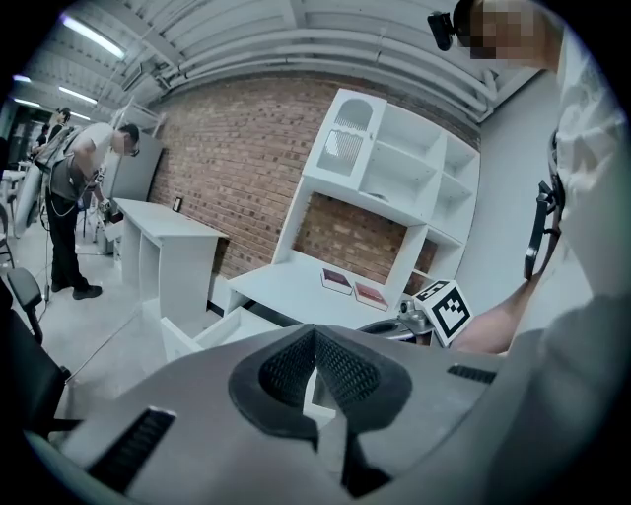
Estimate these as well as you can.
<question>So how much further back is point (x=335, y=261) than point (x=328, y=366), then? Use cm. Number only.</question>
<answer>98.8</answer>
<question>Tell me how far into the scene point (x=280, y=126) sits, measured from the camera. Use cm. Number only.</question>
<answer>103.1</answer>
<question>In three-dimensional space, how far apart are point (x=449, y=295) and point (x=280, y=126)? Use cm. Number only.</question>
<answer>151.0</answer>
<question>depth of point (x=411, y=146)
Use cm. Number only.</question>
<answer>85.2</answer>
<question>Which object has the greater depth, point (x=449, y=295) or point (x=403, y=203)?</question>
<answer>point (x=403, y=203)</answer>
